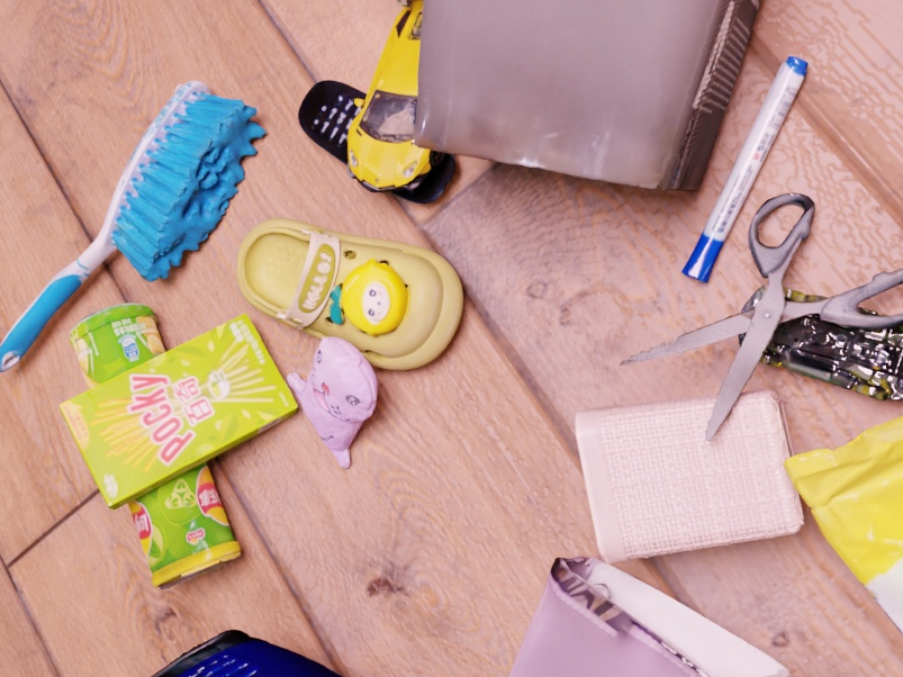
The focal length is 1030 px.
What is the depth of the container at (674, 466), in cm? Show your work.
Edges: (584, 487), (789, 454)
Real size: about 12.3 cm
Apparent size = sqrt((789 - 584)^2 + (487 - 454)^2) = 208 px
Distance from the camera = focal length * real size / apparent size = 1030 * 12.3 / 208 = 60.9 cm
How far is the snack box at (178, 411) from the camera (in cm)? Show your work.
Edges: (83, 459), (275, 363)
Real size: about 16.0 cm
Apparent size = sqrt((275 - 83)^2 + (459 - 363)^2) = 215 px
Distance from the camera = focal length * real size / apparent size = 1030 * 16.0 / 215 = 76.7 cm
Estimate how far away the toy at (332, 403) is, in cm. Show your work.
Edges: (287, 375), (350, 465)
Real size: about 7.9 cm
Apparent size = sqrt((350 - 287)^2 + (465 - 375)^2) = 110 px
Distance from the camera = focal length * real size / apparent size = 1030 * 7.9 / 110 = 74.0 cm
